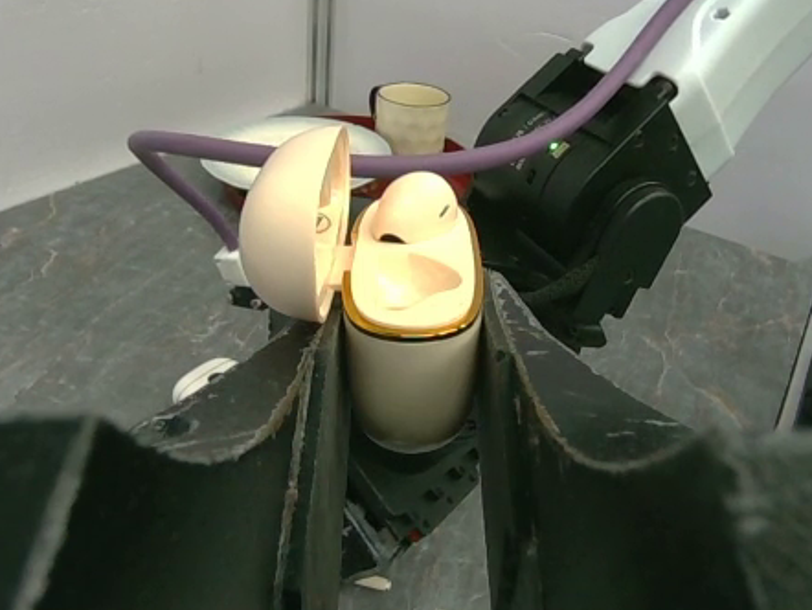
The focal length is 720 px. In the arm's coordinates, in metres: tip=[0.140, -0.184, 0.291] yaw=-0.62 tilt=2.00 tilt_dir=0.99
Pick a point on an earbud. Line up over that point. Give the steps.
Earbud: at (417, 210)
Where the gripper would land: (417, 290)
Gap right in the image ≈ -0.002 m
Gap up in the image ≈ -0.011 m (measured parallel to the ground, though from here the point appears above the landing spot)
Image right, in the arm's axes = (cos(yaw), sin(yaw)) = (cos(-0.62), sin(-0.62)) = (0.814, -0.581)
Image up, in the arm's axes = (-sin(yaw), cos(yaw)) = (0.581, 0.814)
Move = gap right × image right + gap up × image up = -0.002 × (0.814, -0.581) + (-0.011) × (0.581, 0.814) = (-0.008, -0.008) m
New position = tip + move = (0.140, -0.184) + (-0.008, -0.008) = (0.132, -0.192) m
Length of the move = √((-0.008)² + (-0.008)²) = 0.011 m
Lined up before moving (within 0.02 m)? 0.011 < 0.02, so yes
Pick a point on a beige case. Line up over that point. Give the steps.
Beige case: at (412, 296)
Where the gripper would land: (417, 290)
Gap right in the image ≈ -0.002 m
Gap up in the image ≈ -0.031 m
Image right, in the arm's axes = (cos(yaw), sin(yaw)) = (cos(-0.62), sin(-0.62)) = (0.814, -0.581)
Image up, in the arm's axes = (-sin(yaw), cos(yaw)) = (0.581, 0.814)
Move = gap right × image right + gap up × image up = -0.002 × (0.814, -0.581) + (-0.031) × (0.581, 0.814) = (-0.020, -0.024) m
New position = tip + move = (0.140, -0.184) + (-0.020, -0.024) = (0.120, -0.208) m
Length of the move = √((-0.020)² + (-0.024)²) = 0.031 m
Lined up before moving (within 0.02 m)? 0.031 ≥ 0.02, so no
